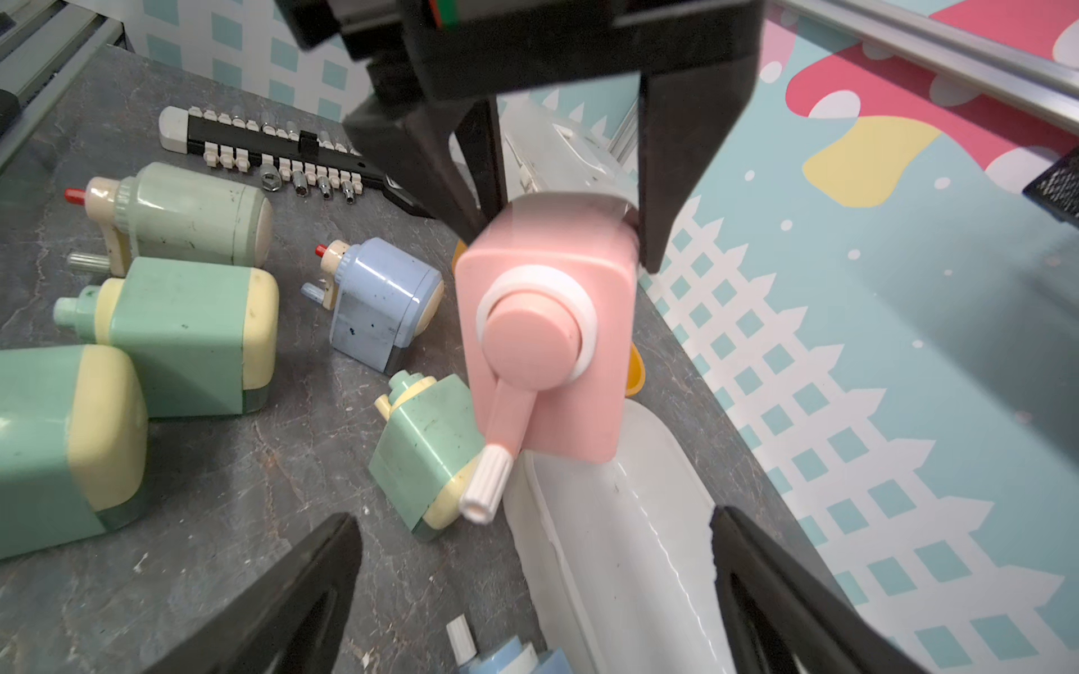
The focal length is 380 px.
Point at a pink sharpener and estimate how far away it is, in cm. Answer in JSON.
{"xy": [545, 274], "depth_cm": 10.1}
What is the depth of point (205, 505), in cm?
20.7
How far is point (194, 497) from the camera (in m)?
0.21
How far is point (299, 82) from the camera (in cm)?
53.0
